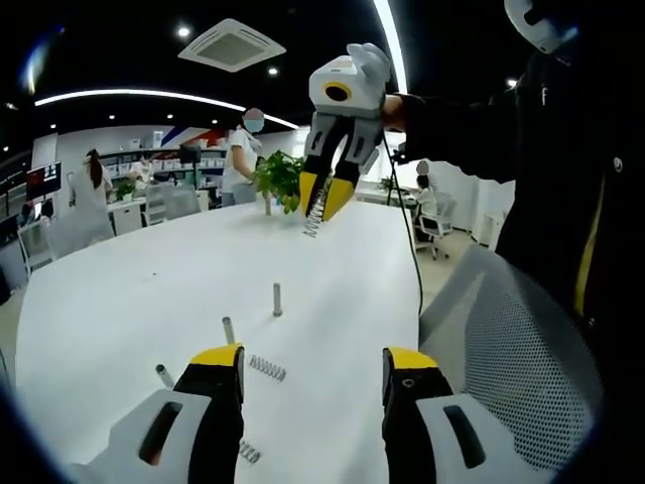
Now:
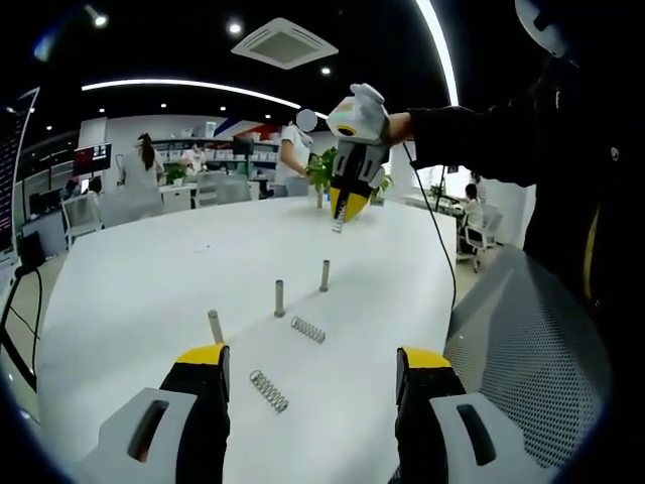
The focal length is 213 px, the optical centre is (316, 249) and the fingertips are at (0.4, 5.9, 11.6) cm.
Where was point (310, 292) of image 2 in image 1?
[266, 319]
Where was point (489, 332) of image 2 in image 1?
[464, 340]
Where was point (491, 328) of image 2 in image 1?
[466, 335]
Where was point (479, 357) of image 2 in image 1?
[456, 367]
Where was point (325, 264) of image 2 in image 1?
[275, 288]
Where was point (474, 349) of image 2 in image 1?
[450, 358]
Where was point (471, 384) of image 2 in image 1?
[454, 388]
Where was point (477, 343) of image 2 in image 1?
[452, 352]
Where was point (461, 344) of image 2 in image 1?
[434, 353]
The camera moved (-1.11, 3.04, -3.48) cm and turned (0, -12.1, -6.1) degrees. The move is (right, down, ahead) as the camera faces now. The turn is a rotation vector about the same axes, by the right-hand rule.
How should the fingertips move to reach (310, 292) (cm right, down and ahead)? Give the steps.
Match in image 1: (266, 319)
Lens distortion: too large to triangulate
Depth by eye ≈ 38.3 cm
Right of the camera = (x - centre x) × depth / focal length = (310 - 316) × 38.3 / 213 = -1.1 cm
Down from the camera = (y - centre y) × depth / focal length = (292 - 249) × 38.3 / 213 = 7.7 cm
From the fingertips = (right, down, depth) - fingertips = (-1.1, 7.7, 38.3) - (0.4, 5.9, 11.6) = (-1.5, 1.8, 26.7) cm
Between the fingers? no
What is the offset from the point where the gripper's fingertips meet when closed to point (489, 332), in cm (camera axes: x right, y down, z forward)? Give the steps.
Match in image 1: (464, 340)
Lens distortion: too large to triangulate
Depth by eye ≈ 20.6 cm
Right of the camera ≈ 23.9 cm
Down from the camera ≈ 11.4 cm
From the fingertips = (right, down, depth) - fingertips = (23.9, 11.4, 20.6) - (0.4, 5.9, 11.6) = (23.5, 5.5, 9.0) cm
Between the fingers? no
